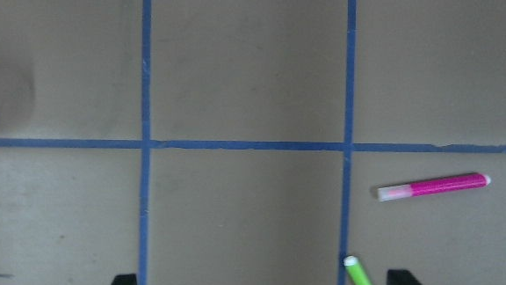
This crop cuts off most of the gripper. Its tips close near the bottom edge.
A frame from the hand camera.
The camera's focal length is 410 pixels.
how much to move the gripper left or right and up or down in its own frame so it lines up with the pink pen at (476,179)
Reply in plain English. To line the gripper up with the pink pen at (476,179) in its own frame, it should move 28.3 centimeters right and 3.4 centimeters down.
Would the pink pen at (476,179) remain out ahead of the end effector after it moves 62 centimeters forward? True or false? False
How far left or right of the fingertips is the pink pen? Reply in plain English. The lateral shift required before the jaws line up with the pink pen is 28.3 centimeters right.
